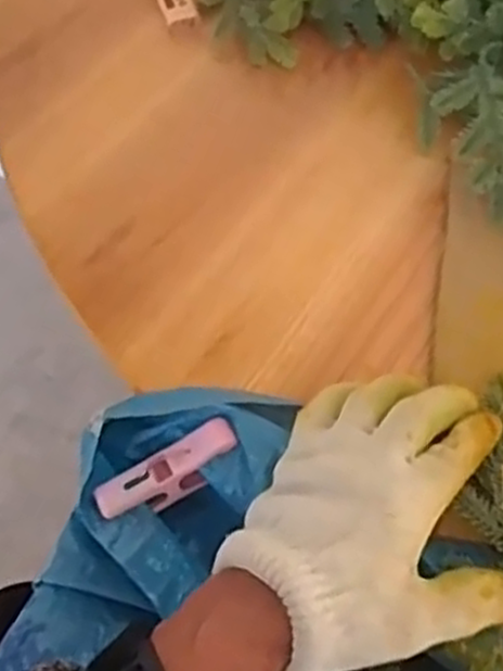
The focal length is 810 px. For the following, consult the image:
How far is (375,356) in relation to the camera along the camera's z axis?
427 mm

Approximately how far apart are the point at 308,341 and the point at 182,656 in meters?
0.17

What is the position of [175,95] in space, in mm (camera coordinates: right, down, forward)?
(-50, -159, 532)

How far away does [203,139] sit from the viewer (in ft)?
1.66

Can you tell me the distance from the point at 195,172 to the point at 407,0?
0.563 feet

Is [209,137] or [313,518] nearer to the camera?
[313,518]

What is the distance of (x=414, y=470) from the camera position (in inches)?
13.75

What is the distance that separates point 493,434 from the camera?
1.225 feet

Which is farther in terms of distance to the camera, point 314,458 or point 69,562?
point 69,562

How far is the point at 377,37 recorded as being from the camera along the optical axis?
0.54 metres

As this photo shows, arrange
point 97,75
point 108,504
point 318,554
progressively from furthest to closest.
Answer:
1. point 97,75
2. point 108,504
3. point 318,554

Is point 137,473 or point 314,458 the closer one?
point 314,458

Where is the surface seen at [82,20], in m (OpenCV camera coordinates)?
(-0.116, -0.219, 0.562)

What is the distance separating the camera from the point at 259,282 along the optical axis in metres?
0.45

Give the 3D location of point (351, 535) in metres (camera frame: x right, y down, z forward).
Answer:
(0.041, 0.079, 0.330)

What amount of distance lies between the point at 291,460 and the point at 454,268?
0.499 feet

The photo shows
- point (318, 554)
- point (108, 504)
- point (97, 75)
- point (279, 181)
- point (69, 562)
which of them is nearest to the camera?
point (318, 554)

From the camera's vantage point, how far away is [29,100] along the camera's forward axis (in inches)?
20.67

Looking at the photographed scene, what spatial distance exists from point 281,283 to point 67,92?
20.1cm

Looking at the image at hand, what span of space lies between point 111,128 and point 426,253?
0.21 m

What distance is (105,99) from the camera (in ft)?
1.73

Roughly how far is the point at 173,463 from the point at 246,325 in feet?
0.28

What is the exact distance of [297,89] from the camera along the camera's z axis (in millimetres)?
540
